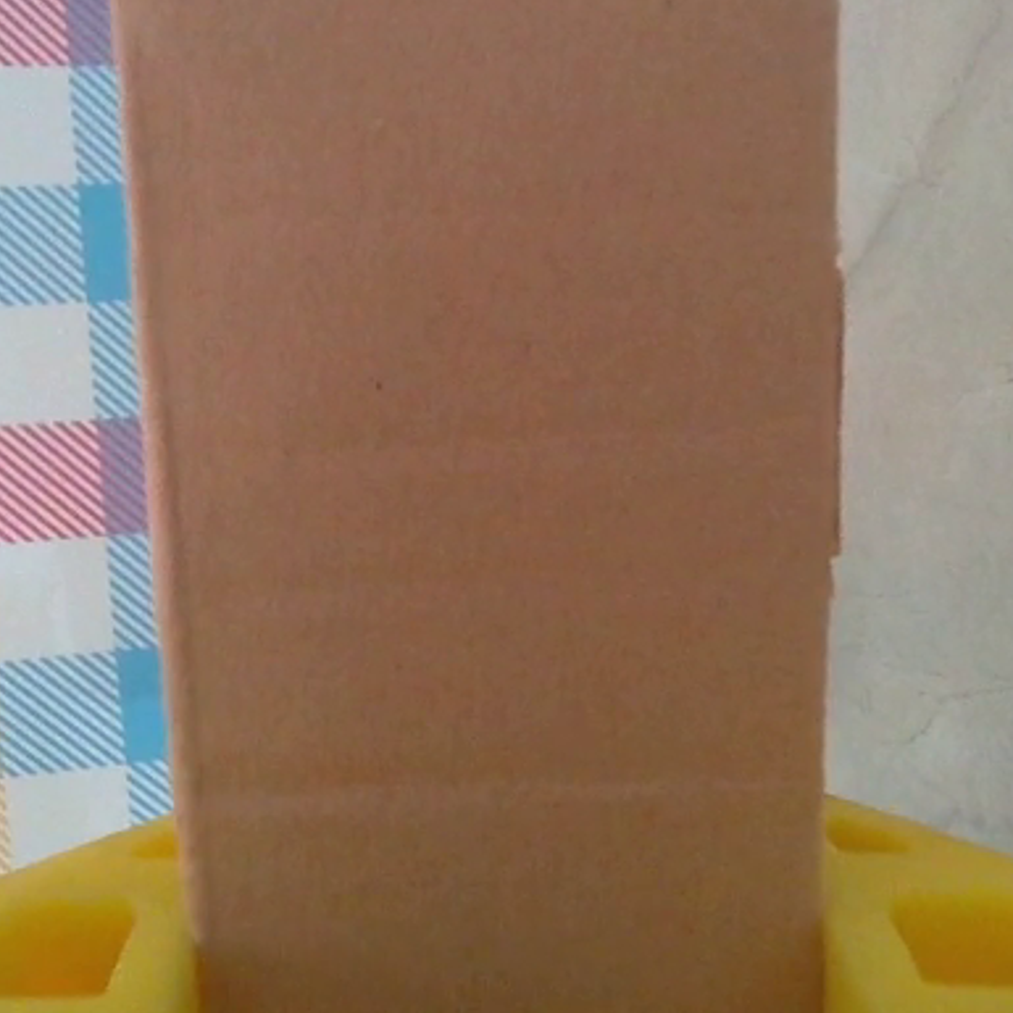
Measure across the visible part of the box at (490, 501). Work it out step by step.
Physical span ~ 4.1 cm
Edges: (153, 501), (838, 501)
Apparent span = 838 - 153 = 685 px
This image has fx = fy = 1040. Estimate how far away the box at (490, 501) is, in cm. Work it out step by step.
Distance from the camera = focal length * physical span / apparent span = 1040 * 4.1 / 685 = 6.2 cm
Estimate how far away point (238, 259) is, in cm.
6.0
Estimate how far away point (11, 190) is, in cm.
74.9
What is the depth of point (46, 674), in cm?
76.1
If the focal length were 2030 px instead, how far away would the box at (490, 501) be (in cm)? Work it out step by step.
Distance from the camera = focal length * physical span / apparent span = 2030 * 4.1 / 685 = 12.2 cm
